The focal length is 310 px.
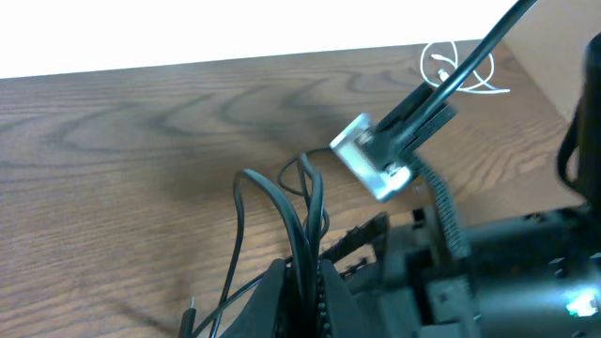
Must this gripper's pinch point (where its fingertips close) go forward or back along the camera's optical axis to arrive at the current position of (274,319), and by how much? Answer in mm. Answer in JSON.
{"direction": "back", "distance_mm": 32}

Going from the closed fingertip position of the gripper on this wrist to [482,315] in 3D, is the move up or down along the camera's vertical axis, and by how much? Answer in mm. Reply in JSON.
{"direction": "down", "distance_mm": 26}

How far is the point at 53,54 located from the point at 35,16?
54mm

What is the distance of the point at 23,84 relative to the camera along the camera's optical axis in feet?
1.245

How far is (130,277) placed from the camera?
12.75 inches

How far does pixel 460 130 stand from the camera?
59.9 cm

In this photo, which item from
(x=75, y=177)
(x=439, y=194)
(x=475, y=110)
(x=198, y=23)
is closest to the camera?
(x=439, y=194)

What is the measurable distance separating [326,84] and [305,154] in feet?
0.508

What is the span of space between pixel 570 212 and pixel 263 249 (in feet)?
1.012

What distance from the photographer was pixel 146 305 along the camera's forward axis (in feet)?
1.041

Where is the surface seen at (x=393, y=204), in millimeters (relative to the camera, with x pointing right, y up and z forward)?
(141, -54, 473)

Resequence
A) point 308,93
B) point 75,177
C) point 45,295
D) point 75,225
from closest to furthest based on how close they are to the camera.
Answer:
point 45,295
point 75,225
point 75,177
point 308,93

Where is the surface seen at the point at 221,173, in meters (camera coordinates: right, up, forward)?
(-0.109, -0.005, 0.408)

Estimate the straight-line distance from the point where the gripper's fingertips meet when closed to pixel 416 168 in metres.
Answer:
0.074

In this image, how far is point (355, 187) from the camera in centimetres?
46.4

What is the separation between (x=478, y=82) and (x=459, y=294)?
0.718 m

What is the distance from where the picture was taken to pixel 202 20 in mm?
418

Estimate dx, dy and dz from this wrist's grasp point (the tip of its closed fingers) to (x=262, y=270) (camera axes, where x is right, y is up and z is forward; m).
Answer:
(-0.048, -0.089, 0.274)

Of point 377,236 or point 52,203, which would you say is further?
point 52,203

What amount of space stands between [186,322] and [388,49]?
0.609 metres

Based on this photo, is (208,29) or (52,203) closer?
(52,203)

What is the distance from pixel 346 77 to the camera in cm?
56.6

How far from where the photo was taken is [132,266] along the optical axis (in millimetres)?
329

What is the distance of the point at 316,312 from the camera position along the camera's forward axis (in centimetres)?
7.8

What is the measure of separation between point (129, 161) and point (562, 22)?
0.932m

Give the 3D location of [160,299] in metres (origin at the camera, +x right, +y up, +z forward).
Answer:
(-0.152, -0.140, 0.324)

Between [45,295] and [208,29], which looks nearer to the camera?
[45,295]
